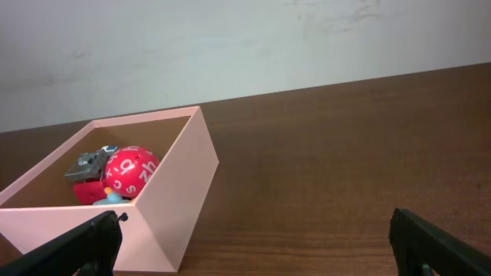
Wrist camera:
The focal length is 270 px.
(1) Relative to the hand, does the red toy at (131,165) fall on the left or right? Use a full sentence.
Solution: To center on the red toy at (131,165), the arm must translate left.
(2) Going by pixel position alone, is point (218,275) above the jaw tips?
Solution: No.
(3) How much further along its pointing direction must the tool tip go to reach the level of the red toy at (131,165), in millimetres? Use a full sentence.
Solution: For the fingertips to be even with the red toy at (131,165), the arm must advance 191 millimetres.
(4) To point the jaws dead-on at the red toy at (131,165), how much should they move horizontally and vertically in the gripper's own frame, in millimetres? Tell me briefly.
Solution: Shift 138 millimetres to the left and 97 millimetres down.
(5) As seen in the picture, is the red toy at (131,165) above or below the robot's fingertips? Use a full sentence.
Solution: In the picture, the red toy at (131,165) is above the robot's fingertips.
